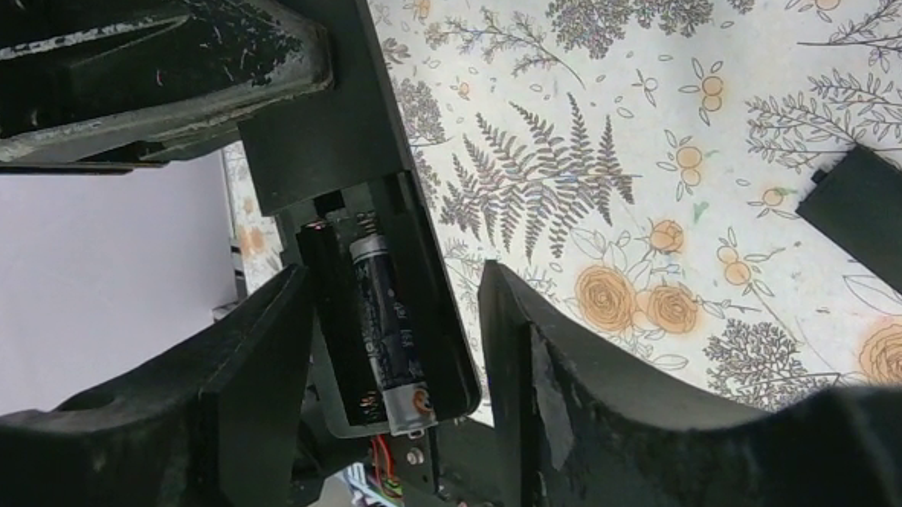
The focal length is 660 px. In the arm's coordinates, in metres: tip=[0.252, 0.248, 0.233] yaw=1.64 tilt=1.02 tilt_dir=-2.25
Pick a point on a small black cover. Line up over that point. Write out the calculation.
Small black cover: pixel (872, 209)
Where the gripper would land: (396, 279)
Offset right in the image ≈ 0.033 m
Offset up in the image ≈ -0.018 m (measured in the arm's xy plane; from this camera angle, the point appears above the landing spot)
Image right, in the arm's axes = (cos(yaw), sin(yaw)) = (cos(1.64), sin(1.64)) = (-0.069, 0.998)
Image up, in the arm's axes = (-sin(yaw), cos(yaw)) = (-0.998, -0.069)
Move = offset right × image right + offset up × image up = 0.033 × (-0.069, 0.998) + (-0.018) × (-0.998, -0.069) = (0.016, 0.034) m
New position = tip + move = (0.252, 0.248) + (0.016, 0.034) = (0.268, 0.282) m
Length of the move = √(0.016² + 0.034²) = 0.038 m
Lined up to begin with (within 0.02 m)? 0.038 ≥ 0.02, so no
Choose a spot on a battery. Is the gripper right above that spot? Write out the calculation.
Battery: pixel (386, 324)
Where the gripper would land: (396, 279)
Offset right in the image ≈ 0.003 m
Offset up in the image ≈ -0.008 m
Image right, in the arm's axes = (cos(yaw), sin(yaw)) = (cos(1.64), sin(1.64)) = (-0.069, 0.998)
Image up, in the arm's axes = (-sin(yaw), cos(yaw)) = (-0.998, -0.069)
Move = offset right × image right + offset up × image up = 0.003 × (-0.069, 0.998) + (-0.008) × (-0.998, -0.069) = (0.008, 0.004) m
New position = tip + move = (0.252, 0.248) + (0.008, 0.004) = (0.260, 0.252) m
Length of the move = √(0.008² + 0.004²) = 0.009 m
Lined up (within 0.02 m)? 0.009 < 0.02, so yes
